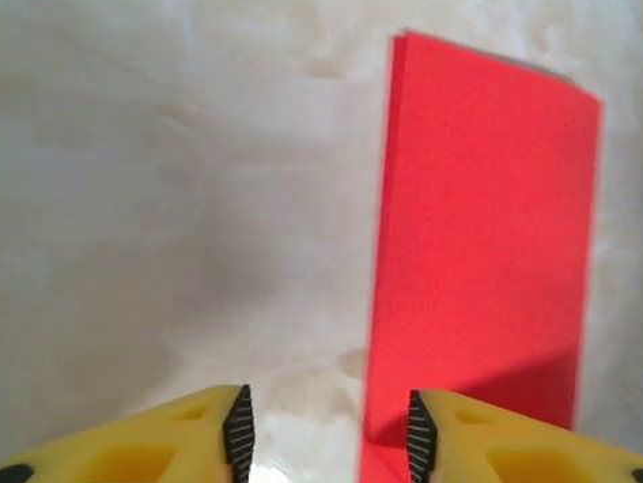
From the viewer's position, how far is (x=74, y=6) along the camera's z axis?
87mm

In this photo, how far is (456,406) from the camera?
0.272 ft

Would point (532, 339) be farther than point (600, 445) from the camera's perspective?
Yes

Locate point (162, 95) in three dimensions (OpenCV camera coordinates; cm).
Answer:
(-2.9, -2.7, 9.7)

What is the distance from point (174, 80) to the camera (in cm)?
9.8

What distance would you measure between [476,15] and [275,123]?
0.074 meters

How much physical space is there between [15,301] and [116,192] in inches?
0.94

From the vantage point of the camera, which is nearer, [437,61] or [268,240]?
[268,240]

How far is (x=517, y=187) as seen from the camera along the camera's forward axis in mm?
164

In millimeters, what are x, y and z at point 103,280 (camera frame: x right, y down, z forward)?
(-38, 7, 95)

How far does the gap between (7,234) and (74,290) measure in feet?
0.046

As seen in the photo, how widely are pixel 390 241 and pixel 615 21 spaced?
0.136 metres

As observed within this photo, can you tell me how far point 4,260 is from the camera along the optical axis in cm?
8.5

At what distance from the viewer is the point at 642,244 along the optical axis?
0.220m

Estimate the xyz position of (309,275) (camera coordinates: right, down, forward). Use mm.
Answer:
(-3, 8, 121)

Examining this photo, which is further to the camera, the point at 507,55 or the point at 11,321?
the point at 507,55

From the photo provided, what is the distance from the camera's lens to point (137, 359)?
0.327ft

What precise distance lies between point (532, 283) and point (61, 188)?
142 millimetres

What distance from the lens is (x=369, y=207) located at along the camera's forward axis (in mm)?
129

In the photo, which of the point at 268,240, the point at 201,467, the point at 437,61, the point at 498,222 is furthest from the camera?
the point at 498,222

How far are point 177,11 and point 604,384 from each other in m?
0.204

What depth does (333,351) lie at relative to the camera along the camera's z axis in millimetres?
127

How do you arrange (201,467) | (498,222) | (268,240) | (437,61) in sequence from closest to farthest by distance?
(201,467) < (268,240) < (437,61) < (498,222)
